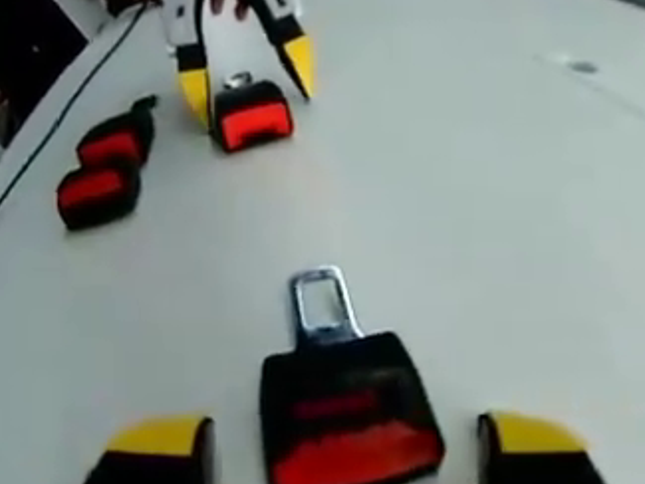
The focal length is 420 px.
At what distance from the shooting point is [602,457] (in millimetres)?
102

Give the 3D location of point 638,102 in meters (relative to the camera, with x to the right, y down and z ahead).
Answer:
(0.282, -0.124, 0.280)

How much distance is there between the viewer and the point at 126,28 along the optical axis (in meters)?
0.818

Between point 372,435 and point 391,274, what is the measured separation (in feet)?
0.279

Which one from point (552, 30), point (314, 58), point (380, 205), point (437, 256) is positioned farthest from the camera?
point (552, 30)

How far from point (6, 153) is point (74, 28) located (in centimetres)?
76.8

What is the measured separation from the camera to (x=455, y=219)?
0.645ft

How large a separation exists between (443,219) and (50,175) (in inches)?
12.20

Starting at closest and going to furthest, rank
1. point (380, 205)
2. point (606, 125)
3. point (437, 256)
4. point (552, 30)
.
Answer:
point (437, 256) → point (380, 205) → point (606, 125) → point (552, 30)

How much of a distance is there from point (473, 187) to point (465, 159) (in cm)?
2.8

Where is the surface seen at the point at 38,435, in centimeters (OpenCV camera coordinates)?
(-11.7, 8.0, 13.0)

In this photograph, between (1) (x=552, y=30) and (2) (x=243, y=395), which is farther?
(1) (x=552, y=30)

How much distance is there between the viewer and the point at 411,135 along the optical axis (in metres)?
0.259

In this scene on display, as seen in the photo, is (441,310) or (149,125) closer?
(441,310)

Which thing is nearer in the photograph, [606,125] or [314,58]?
[606,125]

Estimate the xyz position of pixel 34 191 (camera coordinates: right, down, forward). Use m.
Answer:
(-0.236, -0.040, 0.283)

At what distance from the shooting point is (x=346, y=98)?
31.6 cm

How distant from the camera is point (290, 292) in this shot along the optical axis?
0.172 meters

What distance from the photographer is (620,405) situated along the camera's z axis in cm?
11.4

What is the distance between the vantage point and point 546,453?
3.07 inches

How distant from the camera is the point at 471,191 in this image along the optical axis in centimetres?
21.2

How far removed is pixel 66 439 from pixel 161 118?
284mm

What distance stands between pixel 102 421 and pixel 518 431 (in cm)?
14.4
